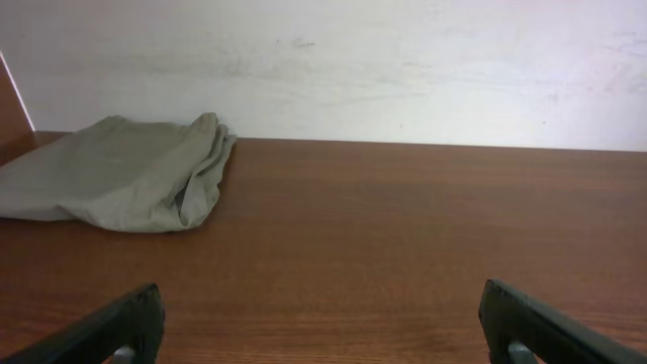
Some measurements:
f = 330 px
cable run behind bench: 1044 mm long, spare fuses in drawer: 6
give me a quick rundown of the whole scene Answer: A brown wood-grain surface fills most of the view, with a crumpled grey-green cloth at the left near the back. Behind it is a whitish wall with some faint marks. Two dark gripper fingers poke in at the bottom corners, and the middle of the surface is clear.
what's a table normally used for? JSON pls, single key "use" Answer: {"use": "holding things up at a handy height for working or eating"}
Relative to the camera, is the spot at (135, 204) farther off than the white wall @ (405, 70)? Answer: No
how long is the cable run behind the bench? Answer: 1044 mm
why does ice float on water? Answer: Ice is less dense than liquid water because its molecules spread out as it freezes.
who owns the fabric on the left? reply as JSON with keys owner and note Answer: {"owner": null, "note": "can't tell who owns it from a photo"}
